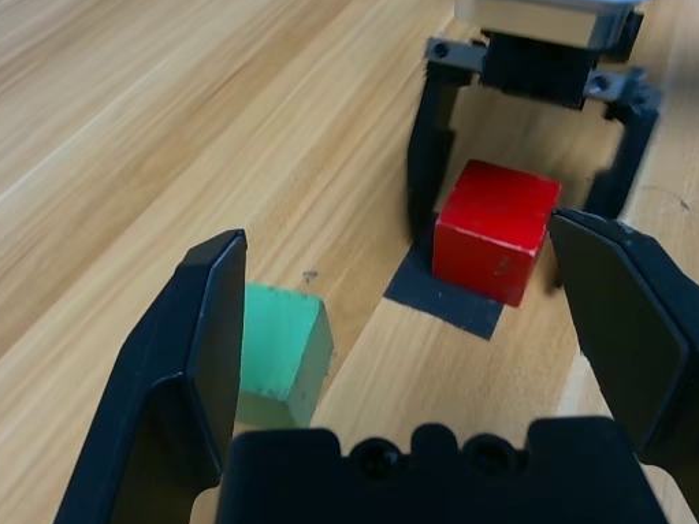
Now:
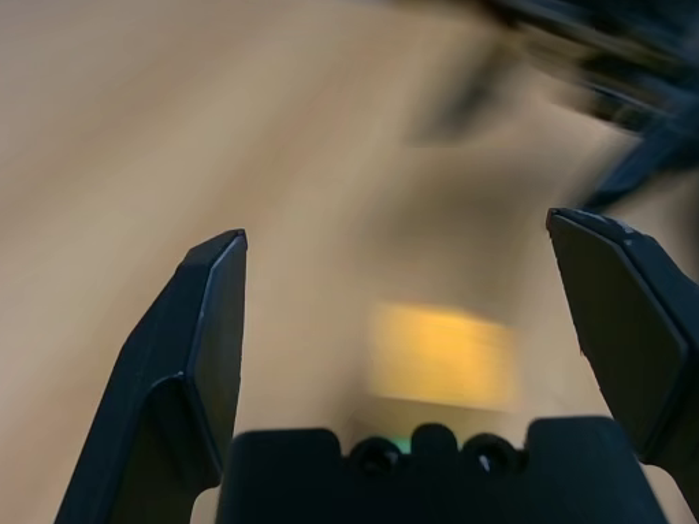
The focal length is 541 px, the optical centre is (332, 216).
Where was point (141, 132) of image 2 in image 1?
out of view
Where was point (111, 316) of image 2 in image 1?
[180, 118]
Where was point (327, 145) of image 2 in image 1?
out of view
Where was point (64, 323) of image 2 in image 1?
[134, 123]
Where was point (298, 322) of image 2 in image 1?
[377, 125]
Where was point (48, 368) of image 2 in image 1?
[115, 160]
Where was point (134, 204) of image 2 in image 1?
[210, 26]
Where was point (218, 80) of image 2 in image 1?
out of view
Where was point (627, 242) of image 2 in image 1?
on the gripper
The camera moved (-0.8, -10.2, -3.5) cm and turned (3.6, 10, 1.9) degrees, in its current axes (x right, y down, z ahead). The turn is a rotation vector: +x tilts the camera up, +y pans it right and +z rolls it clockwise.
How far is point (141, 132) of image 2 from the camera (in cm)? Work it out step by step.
In image 1: out of view, so can't triangulate
Depth ≈ 47.3 cm
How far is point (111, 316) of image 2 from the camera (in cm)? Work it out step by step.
In image 1: (180, 118)
Lens distortion: small
With the camera's turn undone = (180, 118) rotated by (-3.6, -10, -1.9) degrees = (71, 154)
Disparity in y = 154 − 316 = -162 px
Pixels from centre = 154 − 216 = -62 px
Depth = (focal length × move down − pixels from centre × move ahead) ÷ disparity = (541 × (-10.2) − (-62) × (-3.5)) ÷ (-162) = (-5518.2 − 217) ÷ (-162) = -5735.2 ÷ (-162) = 35.4 cm
